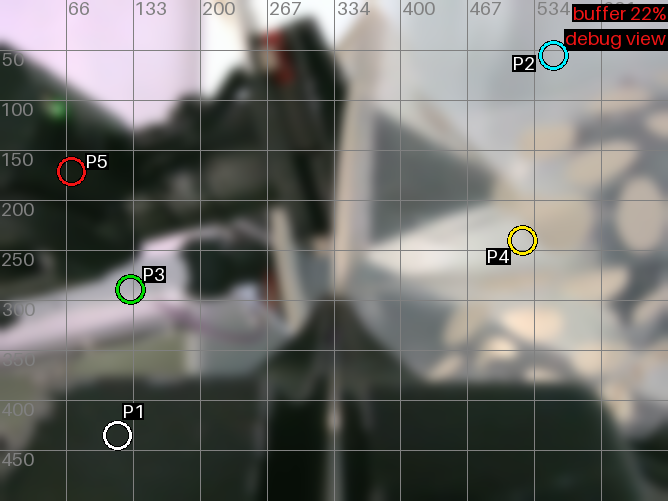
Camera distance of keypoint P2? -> 30.5 cm.
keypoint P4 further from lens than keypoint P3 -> No.
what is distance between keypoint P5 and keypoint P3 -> 38.3 cm.
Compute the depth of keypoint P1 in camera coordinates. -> 3.1 cm.
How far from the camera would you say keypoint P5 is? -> 15.5 cm.
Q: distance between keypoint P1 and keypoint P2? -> 36.6 cm.
